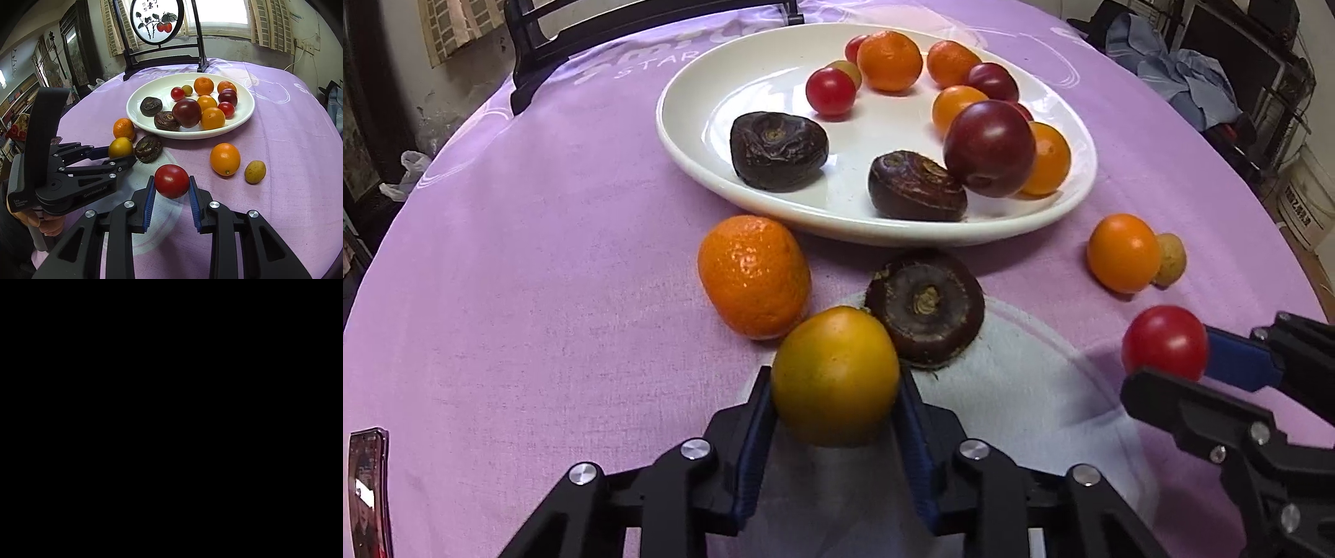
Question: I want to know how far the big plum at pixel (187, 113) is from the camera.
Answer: 0.169 meters

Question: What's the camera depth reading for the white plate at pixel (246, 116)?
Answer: 0.171 meters

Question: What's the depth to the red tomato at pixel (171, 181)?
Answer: 0.103 meters

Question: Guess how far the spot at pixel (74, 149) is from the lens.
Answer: 0.147 meters

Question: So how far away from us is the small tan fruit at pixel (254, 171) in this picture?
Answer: 0.125 meters

